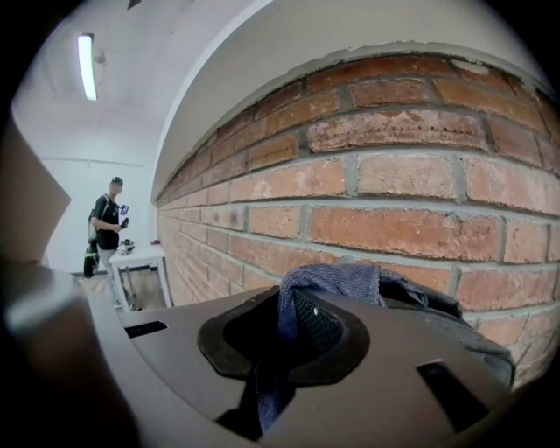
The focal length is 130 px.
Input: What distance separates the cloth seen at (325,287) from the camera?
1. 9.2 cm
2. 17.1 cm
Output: 1
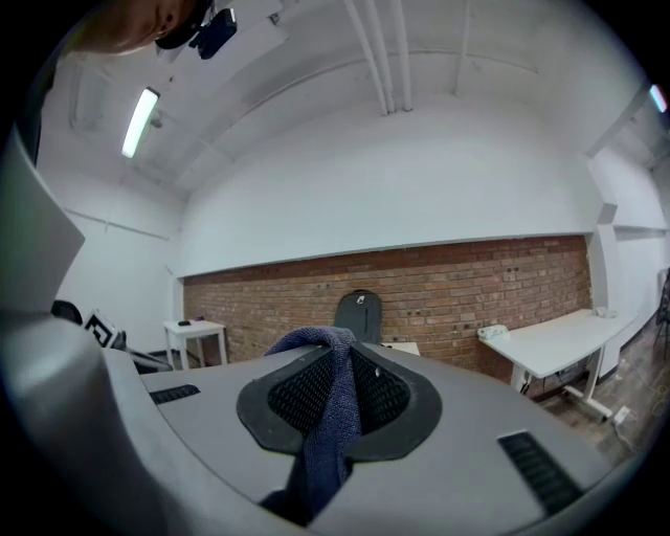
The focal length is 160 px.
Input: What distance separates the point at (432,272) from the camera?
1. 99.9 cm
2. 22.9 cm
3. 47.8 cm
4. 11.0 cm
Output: 1
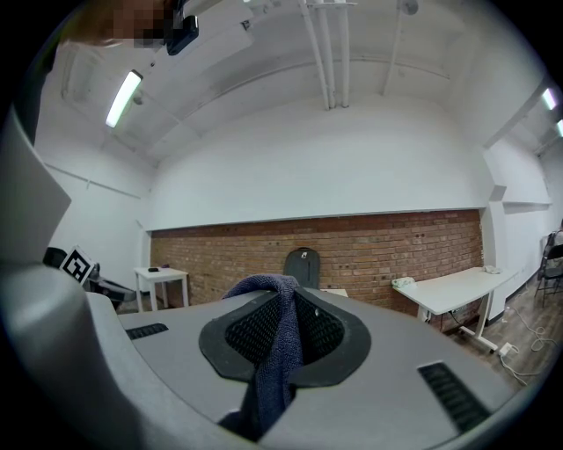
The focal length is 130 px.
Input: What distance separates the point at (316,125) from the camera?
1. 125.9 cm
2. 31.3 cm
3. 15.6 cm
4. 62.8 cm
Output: 1
